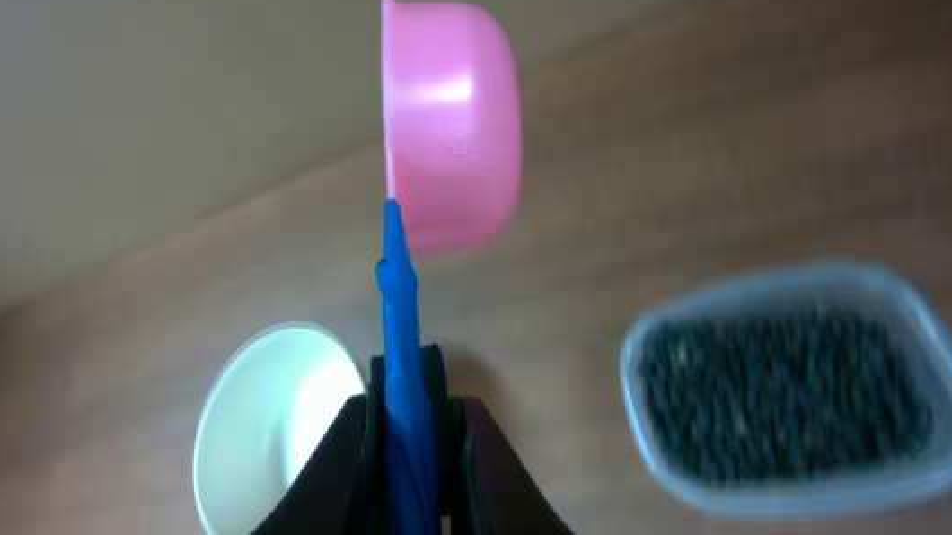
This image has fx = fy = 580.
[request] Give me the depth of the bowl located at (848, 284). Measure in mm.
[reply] 321
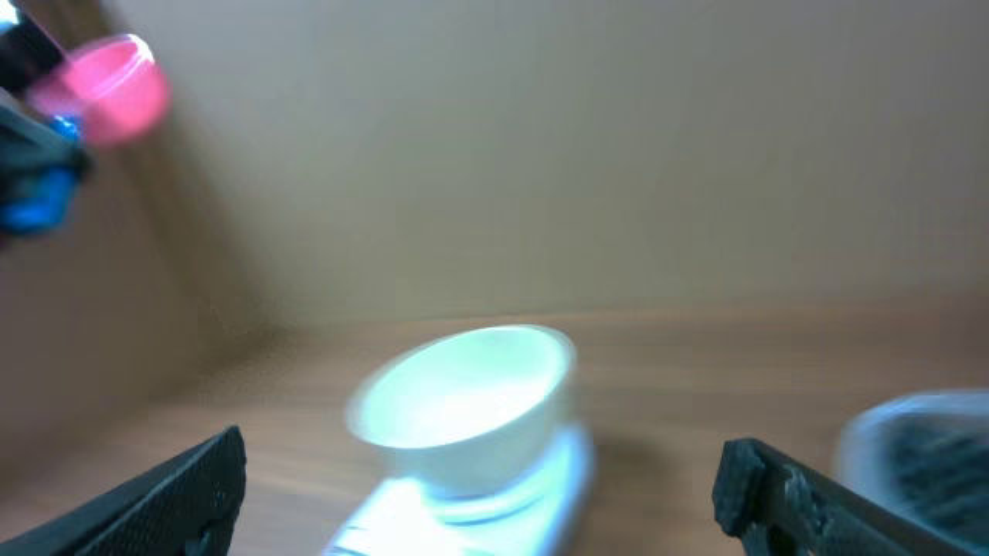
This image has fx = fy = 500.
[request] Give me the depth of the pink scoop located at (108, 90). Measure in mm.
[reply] 291
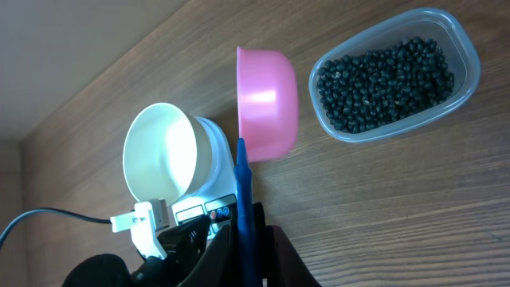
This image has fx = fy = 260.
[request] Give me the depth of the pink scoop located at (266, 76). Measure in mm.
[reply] 139
